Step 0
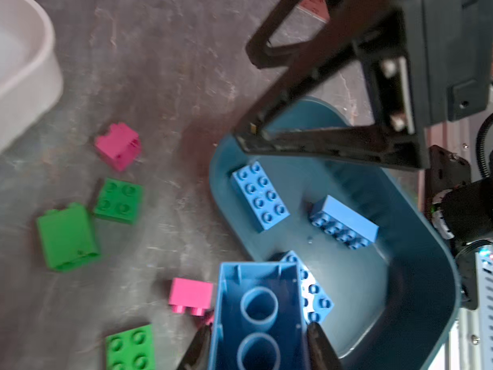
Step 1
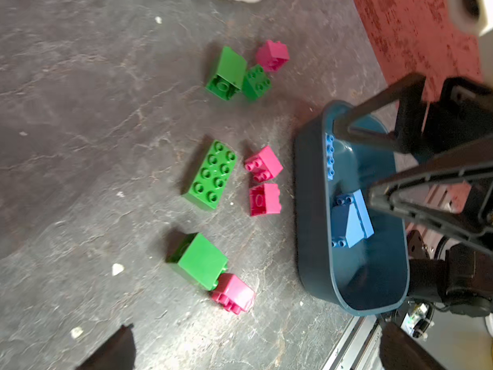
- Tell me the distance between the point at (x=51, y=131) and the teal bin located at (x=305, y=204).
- 10.2 inches.
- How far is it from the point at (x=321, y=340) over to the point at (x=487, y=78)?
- 12.1 inches.
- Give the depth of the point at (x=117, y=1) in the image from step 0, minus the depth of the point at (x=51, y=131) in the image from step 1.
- 4.6 inches.
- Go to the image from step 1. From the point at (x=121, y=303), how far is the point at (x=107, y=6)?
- 10.2 inches.
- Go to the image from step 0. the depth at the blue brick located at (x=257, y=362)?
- 3.4 inches.
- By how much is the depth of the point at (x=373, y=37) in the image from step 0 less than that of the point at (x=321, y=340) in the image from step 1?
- 10.1 inches.
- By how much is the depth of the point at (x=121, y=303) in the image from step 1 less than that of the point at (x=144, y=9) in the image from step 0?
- 4.7 inches.
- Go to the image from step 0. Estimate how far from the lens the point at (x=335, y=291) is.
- 11.0 inches.
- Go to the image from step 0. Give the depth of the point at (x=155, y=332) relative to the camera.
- 9.2 inches.
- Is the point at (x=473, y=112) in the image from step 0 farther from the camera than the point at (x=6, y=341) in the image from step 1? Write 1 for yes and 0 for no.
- 0
